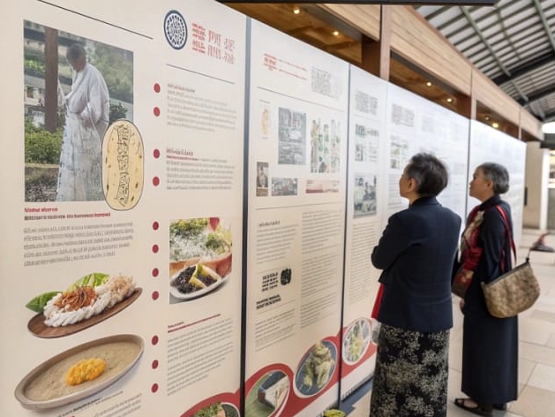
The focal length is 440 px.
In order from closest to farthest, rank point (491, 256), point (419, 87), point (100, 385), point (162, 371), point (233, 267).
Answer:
1. point (100, 385)
2. point (162, 371)
3. point (233, 267)
4. point (491, 256)
5. point (419, 87)

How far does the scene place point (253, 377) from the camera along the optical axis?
7.21 ft

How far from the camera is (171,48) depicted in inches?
63.1

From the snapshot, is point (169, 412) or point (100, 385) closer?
point (100, 385)

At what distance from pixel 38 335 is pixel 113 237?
37cm

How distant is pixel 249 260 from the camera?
83.0 inches

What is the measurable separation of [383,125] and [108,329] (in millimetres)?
2560

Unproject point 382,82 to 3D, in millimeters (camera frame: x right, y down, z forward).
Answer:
(747, -911, 3332)

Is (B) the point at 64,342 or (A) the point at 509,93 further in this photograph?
(A) the point at 509,93

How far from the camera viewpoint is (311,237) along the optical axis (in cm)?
258

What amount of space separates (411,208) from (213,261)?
104 cm

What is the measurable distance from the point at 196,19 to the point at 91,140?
2.33 feet

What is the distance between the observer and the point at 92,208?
133cm

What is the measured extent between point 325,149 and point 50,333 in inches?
72.6

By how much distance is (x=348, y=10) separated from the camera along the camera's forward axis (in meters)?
3.18

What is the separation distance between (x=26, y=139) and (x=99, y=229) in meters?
0.36

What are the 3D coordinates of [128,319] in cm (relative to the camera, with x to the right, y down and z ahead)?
(-53, 39, 150)

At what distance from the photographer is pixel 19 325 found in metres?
1.15

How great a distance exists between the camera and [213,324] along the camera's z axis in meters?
1.91

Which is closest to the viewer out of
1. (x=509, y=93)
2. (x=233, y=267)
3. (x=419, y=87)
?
(x=233, y=267)

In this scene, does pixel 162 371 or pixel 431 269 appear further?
pixel 431 269

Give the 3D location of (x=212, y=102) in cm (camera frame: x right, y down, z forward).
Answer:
(-28, -44, 182)

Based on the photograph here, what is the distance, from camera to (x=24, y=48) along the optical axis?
112 centimetres
